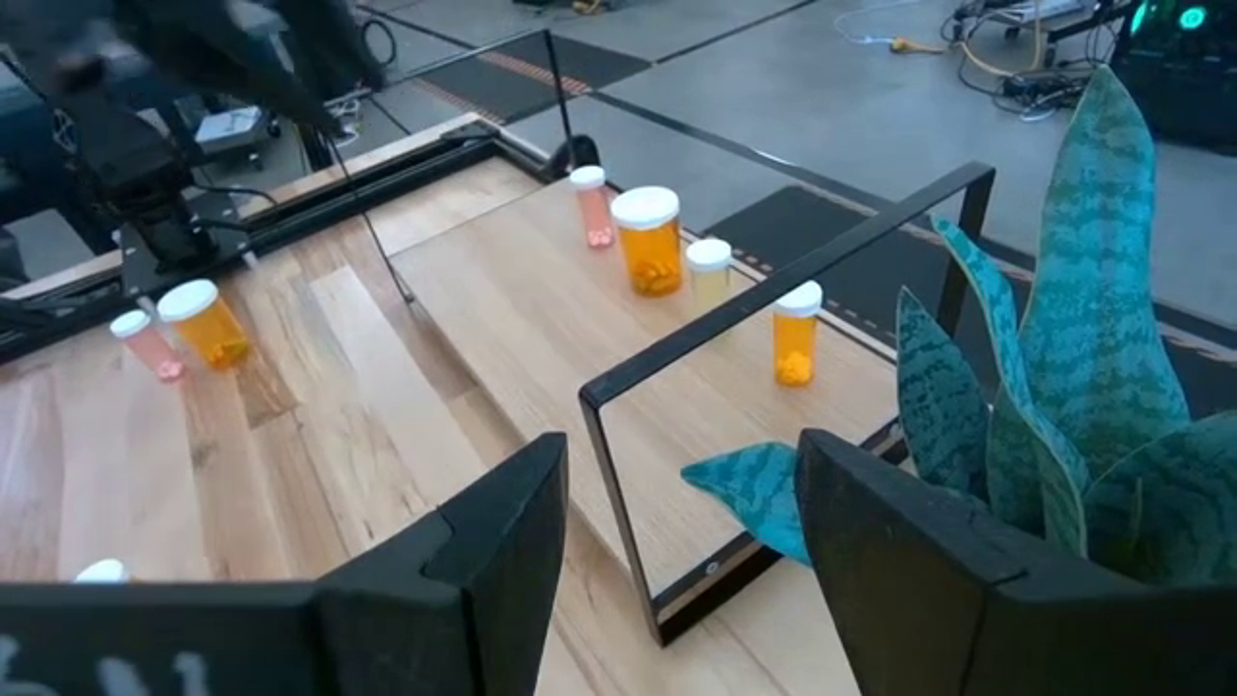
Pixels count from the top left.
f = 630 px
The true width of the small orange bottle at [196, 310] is 1.7 inches.
